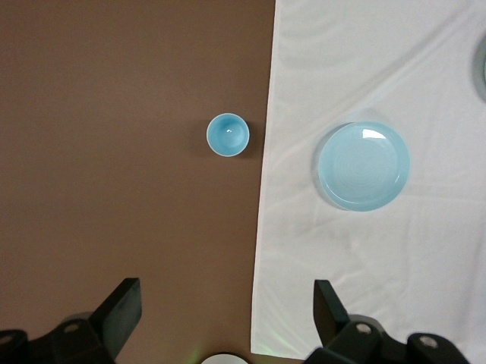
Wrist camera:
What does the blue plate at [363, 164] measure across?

0.195 meters

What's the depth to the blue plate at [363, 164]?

0.607 meters

